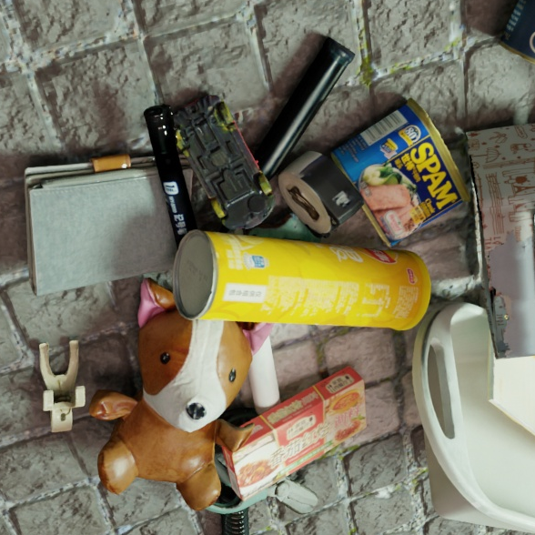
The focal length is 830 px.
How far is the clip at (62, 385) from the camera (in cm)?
73.4
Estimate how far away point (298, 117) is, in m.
0.655
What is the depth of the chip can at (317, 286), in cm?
68.4
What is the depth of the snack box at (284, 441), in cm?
82.1
